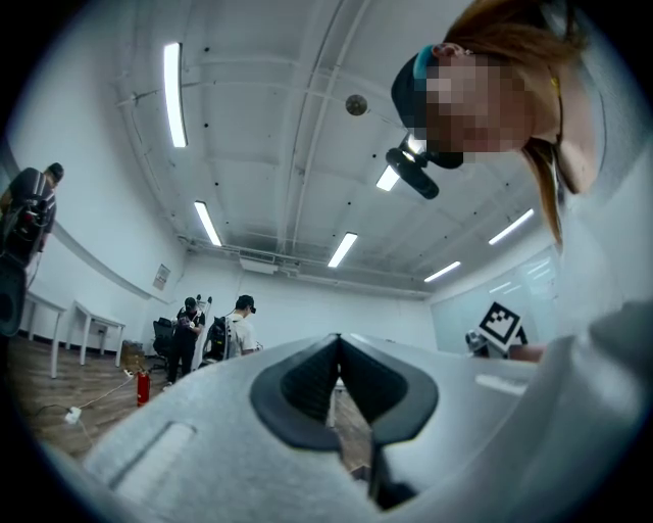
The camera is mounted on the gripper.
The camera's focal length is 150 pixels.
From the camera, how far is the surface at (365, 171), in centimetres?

220.1 centimetres

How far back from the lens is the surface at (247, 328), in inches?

48.5 inches

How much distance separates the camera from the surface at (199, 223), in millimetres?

2726 millimetres

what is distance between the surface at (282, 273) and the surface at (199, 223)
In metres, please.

2.297 metres

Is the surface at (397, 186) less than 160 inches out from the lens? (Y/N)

Y

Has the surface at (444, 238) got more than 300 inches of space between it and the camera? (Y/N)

N

